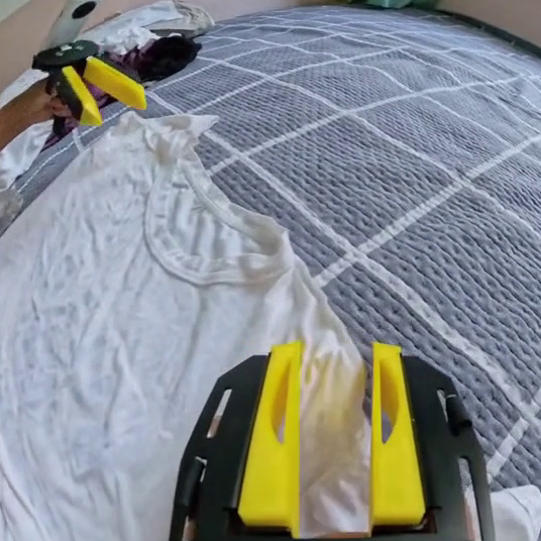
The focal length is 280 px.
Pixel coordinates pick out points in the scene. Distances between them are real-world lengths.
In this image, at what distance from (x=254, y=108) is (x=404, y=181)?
0.855 feet

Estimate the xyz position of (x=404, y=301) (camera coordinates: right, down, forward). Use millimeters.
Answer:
(101, 21, 200)

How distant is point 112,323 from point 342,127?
34.2 centimetres

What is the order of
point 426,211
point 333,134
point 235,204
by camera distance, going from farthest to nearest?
point 333,134
point 235,204
point 426,211

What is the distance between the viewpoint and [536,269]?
0.631ft

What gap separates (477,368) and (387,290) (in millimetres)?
93

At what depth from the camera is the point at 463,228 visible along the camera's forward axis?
9.10 inches

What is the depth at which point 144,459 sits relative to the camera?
17.1 centimetres

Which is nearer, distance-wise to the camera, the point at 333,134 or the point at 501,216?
the point at 501,216

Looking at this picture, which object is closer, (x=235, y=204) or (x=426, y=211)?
(x=426, y=211)

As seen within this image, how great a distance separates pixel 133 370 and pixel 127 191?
0.756 feet

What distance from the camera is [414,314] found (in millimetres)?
192

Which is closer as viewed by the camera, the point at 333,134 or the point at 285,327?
the point at 285,327

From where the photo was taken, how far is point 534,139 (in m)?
0.330

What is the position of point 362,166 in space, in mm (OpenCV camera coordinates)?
(94, -119, 300)

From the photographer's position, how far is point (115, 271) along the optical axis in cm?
27.4

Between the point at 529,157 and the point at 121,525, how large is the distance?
626mm

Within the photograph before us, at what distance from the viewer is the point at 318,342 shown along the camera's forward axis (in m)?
0.193

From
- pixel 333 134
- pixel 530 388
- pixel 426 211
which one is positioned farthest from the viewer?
pixel 333 134

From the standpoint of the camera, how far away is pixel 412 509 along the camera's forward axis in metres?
0.042

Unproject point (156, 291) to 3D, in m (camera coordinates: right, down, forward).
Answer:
(-0.101, 0.014, 0.249)

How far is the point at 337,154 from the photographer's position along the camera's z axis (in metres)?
0.318

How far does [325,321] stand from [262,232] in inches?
4.09
